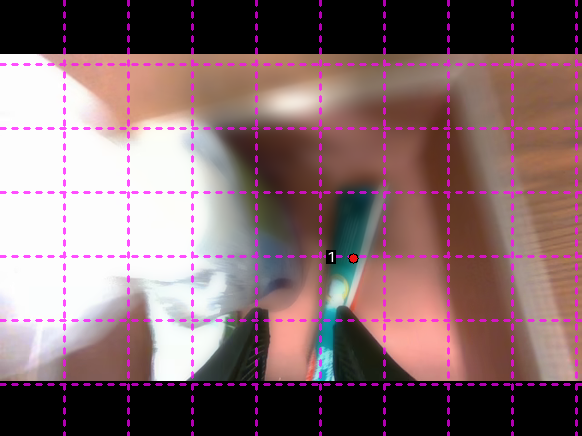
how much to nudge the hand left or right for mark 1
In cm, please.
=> 3.7 cm right
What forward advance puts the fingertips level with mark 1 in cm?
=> 7.9 cm
